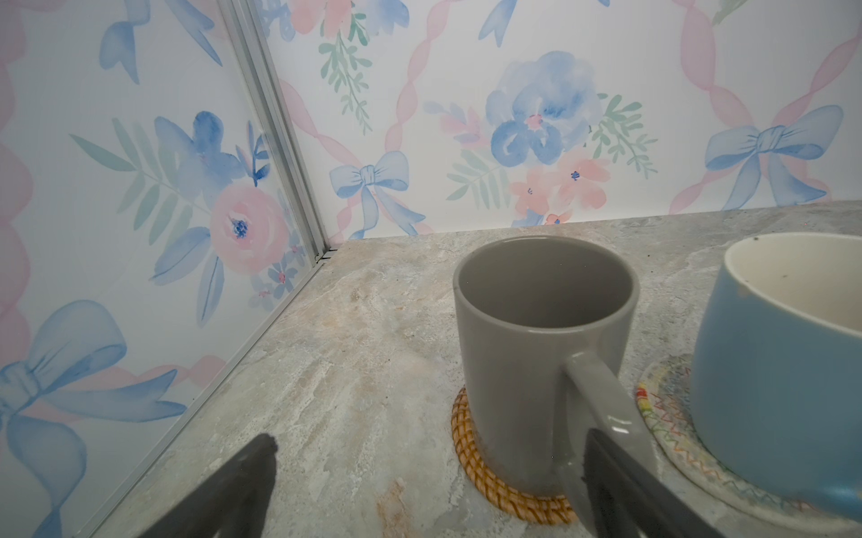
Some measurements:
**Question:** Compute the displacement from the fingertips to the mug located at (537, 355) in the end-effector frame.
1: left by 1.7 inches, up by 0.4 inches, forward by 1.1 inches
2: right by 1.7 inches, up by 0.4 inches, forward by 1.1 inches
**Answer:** 2: right by 1.7 inches, up by 0.4 inches, forward by 1.1 inches

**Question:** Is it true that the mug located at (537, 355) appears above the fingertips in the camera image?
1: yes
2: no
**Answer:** 1: yes

